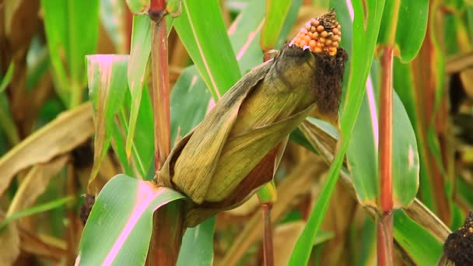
How wide should I open the fingers to get around the corn husk at (x=250, y=131)?
A: 2.7 in
B: 1.2 in
C: 3.9 in
D: 1.8 in
A

Camera-wise, the brown dry leaf at (x=35, y=183) or the corn husk at (x=250, y=131), which is closer?
A: the brown dry leaf
B: the corn husk
B

